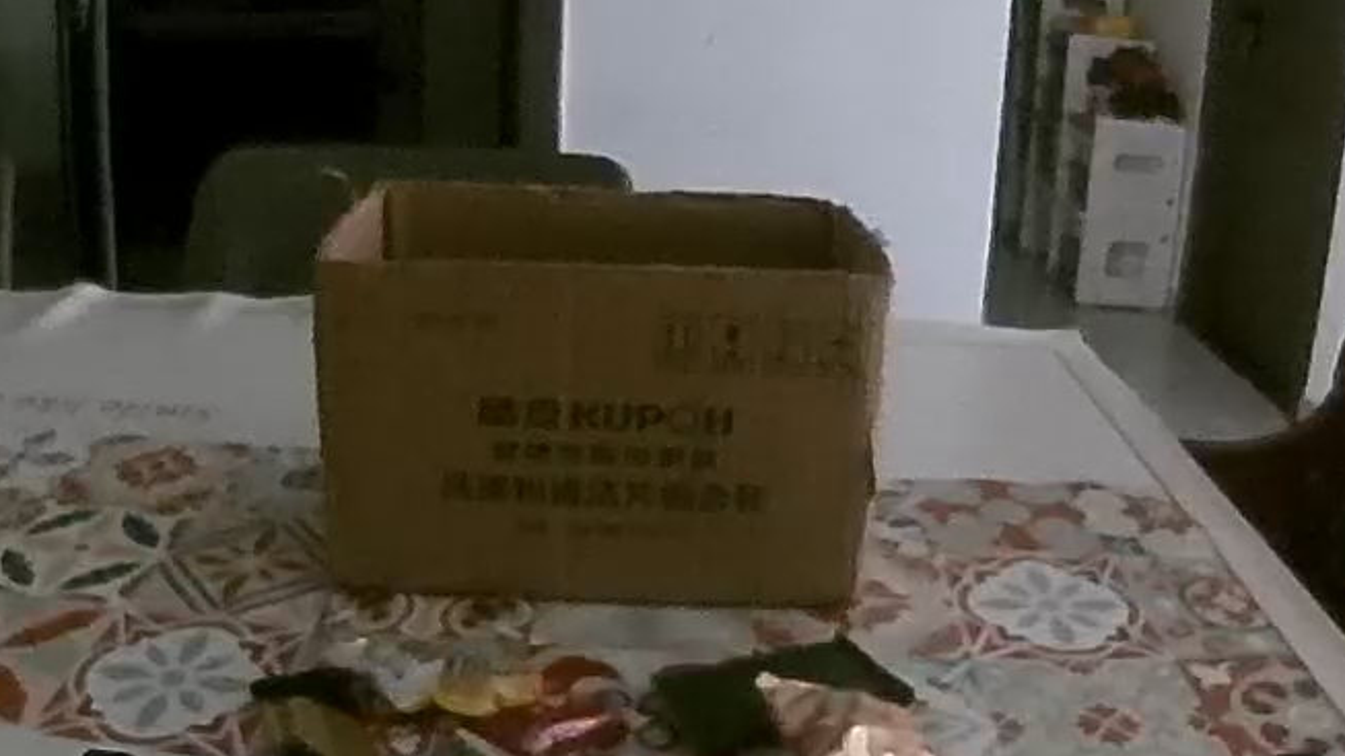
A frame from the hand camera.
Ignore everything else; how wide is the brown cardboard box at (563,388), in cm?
About 22.3 cm.
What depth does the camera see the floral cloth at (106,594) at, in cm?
About 51.0 cm.
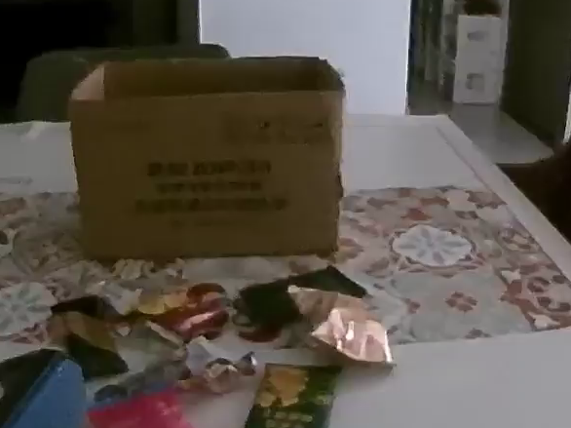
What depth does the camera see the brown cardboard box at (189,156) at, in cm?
About 48.2 cm.
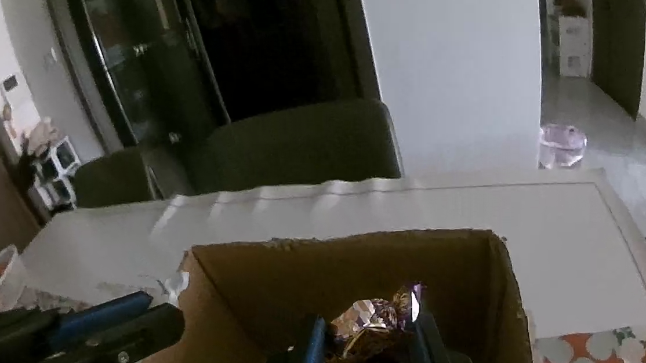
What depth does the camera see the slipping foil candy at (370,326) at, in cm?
About 11.5 cm.
